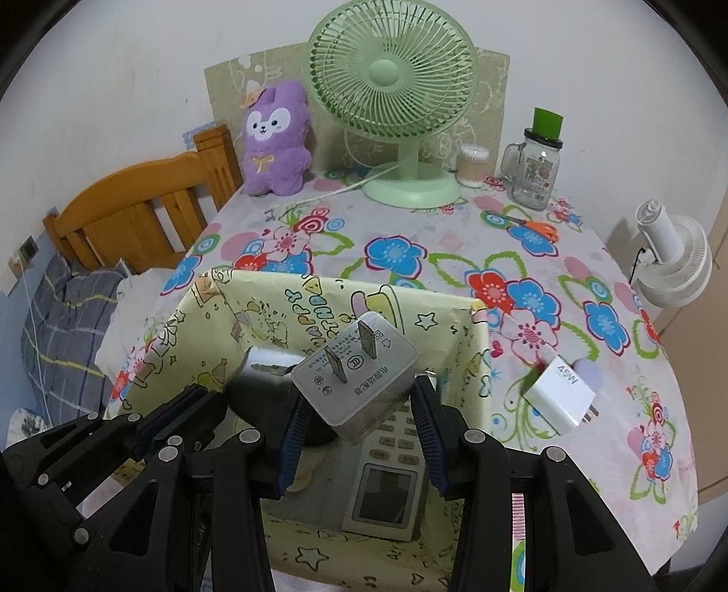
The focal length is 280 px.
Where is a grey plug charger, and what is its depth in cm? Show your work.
Position in the image: (357, 380)
Edge pixels: (317, 414), (403, 335)
Span in the image = sqrt((403 - 317)^2 + (414 - 335)^2) = 117 px
Physical span ≈ 3.9 cm
Depth = focal length * physical span / span in the image = 280 * 3.9 / 117 = 9.3 cm
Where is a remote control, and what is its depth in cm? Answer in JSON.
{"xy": [387, 483], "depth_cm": 15.0}
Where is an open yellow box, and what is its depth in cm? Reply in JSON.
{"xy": [473, 360], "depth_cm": 13.5}
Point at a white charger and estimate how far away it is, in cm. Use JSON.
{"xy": [562, 396], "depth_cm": 17.6}
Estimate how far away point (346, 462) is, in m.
0.176
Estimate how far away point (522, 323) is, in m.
0.257
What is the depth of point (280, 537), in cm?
9.1
